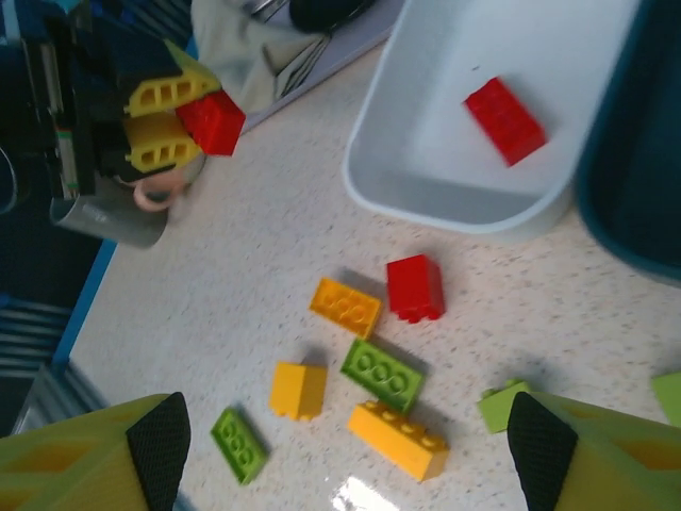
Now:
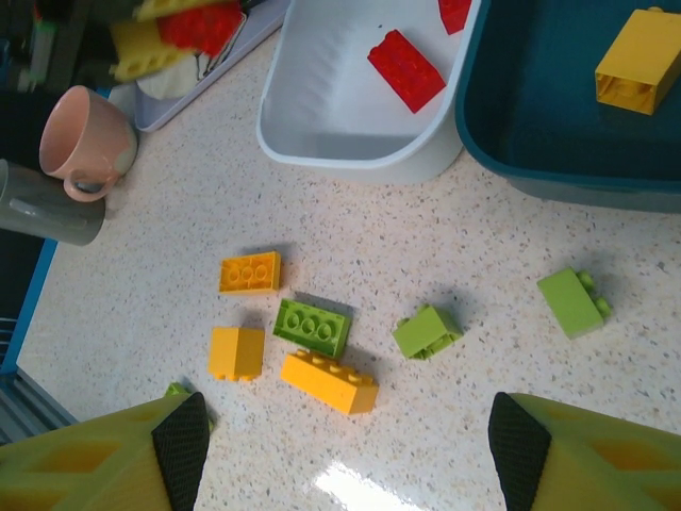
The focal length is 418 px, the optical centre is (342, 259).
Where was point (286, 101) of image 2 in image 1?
[374, 139]
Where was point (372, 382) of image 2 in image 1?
[444, 446]
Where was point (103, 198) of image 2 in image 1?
[168, 207]
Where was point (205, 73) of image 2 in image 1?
[283, 94]
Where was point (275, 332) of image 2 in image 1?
[341, 372]
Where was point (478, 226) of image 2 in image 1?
[575, 297]
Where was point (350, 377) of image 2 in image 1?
[424, 441]
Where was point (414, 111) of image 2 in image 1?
[510, 164]
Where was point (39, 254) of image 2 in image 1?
[97, 253]
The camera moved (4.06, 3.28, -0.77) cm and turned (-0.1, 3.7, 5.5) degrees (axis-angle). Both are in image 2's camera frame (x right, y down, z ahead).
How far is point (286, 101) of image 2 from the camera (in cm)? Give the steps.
Match in image 1: (374, 139)
Lens distortion: small
Without the rotation = (374, 139) rotated by (0.1, -3.7, -5.5) degrees = (335, 137)
Disparity in x = 335 - 286 = 49 px
Pixels from centre = 335 - 342 = -7 px
Depth = (focal length * move right - pixels from centre * move ahead) / disparity = (418 * 4.06 - (-7) * (-0.77)) / 49 = (1697.08 - 5.39) / 49 = 1691.69 / 49 = 34.5 cm
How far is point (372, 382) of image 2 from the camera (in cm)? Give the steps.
Match in image 1: (444, 446)
Lens distortion: small
Without the rotation = (444, 446) rotated by (0.1, -3.7, -5.5) degrees = (433, 433)
Disparity in x = 433 - 372 = 61 px
Pixels from centre = 433 - 342 = 91 px
Depth = (focal length * move right - pixels from centre * move ahead) / disparity = (418 * 4.06 - 91 * (-0.77)) / 61 = (1697.08 - (-70.07)) / 61 = 1767.15 / 61 = 29.0 cm
